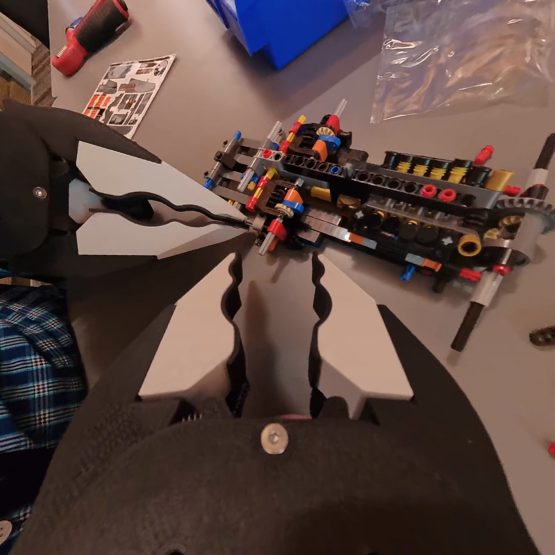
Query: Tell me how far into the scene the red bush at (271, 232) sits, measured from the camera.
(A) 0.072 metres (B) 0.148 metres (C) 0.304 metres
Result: B
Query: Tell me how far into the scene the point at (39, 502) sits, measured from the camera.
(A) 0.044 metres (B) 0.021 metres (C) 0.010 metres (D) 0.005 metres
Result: A
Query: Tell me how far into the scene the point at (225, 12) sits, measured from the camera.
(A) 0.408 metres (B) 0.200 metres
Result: B
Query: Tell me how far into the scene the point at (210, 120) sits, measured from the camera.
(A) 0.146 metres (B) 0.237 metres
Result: B
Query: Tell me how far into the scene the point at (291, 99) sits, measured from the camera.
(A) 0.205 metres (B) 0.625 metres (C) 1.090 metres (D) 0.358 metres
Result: A
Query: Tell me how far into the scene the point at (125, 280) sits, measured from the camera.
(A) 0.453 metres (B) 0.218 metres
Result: B
